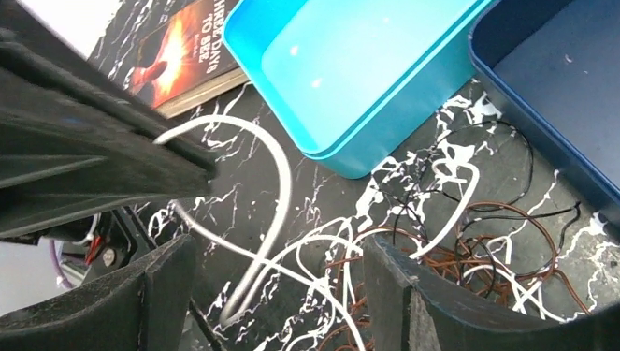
Q1. Let me know whether the point at (402,128) is farther from the camera than 230 millimetres.
[a] Yes [b] No
A1. a

Q2. Distance of the point at (561,317) from the lens?
[a] 321 millimetres [b] 467 millimetres [c] 679 millimetres [d] 221 millimetres
A2. d

Q3. i need the depth for the point at (241,151)
[a] 397 millimetres [b] 680 millimetres
A3. a

Q4. Which one is less deep in the scene, the point at (426,327) or the point at (597,49)?
[a] the point at (597,49) [b] the point at (426,327)
A4. b

Q5. The point at (430,203) — depth?
[a] 279 millimetres [b] 492 millimetres [c] 868 millimetres
A5. a

Q6. Any idea how far the point at (402,128) is from the point at (241,151)?
[a] 42 millimetres [b] 171 millimetres [c] 85 millimetres [d] 21 millimetres
A6. b

Q7. What's the distance from my viewpoint to the point at (393,53)?
[a] 695 millimetres [b] 327 millimetres
A7. b

